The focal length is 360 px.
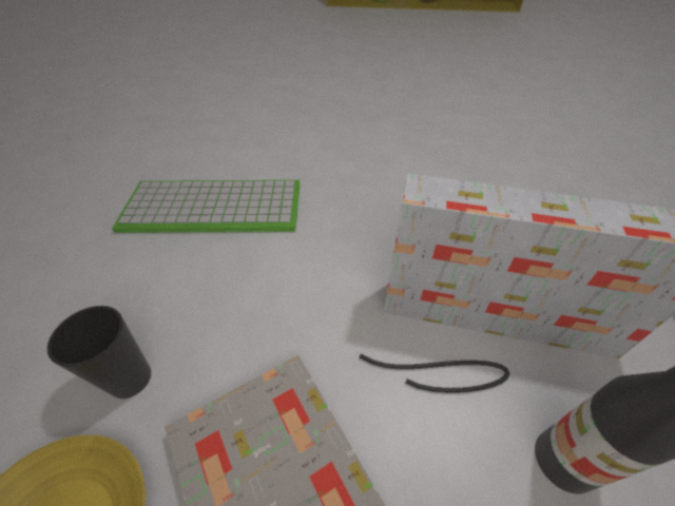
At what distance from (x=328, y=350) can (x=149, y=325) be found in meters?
0.243

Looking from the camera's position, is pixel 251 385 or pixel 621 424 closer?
pixel 621 424

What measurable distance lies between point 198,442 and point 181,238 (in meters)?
0.334

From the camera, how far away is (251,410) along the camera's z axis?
38.9cm

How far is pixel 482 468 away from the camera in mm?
371

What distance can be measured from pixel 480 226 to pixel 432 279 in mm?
97

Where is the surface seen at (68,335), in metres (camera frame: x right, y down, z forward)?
(-0.277, 0.085, 0.373)

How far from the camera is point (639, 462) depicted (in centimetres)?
27.2

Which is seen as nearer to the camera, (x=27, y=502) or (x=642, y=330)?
(x=27, y=502)

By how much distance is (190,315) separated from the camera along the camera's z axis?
496 millimetres

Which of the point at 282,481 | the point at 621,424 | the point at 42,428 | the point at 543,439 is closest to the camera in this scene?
the point at 621,424

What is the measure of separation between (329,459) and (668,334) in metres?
0.467

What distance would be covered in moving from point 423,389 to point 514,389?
108mm

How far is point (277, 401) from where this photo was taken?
0.396m

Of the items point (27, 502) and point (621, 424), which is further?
point (27, 502)

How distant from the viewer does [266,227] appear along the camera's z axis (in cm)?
59.7

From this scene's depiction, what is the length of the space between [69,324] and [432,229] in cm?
38.5

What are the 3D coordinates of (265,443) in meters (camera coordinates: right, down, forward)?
(-0.073, 0.193, 0.368)

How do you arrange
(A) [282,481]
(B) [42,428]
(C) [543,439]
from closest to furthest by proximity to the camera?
(A) [282,481] → (C) [543,439] → (B) [42,428]

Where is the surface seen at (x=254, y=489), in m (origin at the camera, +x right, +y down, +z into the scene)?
(-0.078, 0.222, 0.341)

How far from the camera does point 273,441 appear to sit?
36.9 centimetres

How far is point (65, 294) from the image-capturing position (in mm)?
520

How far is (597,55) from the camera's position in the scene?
1.155 meters
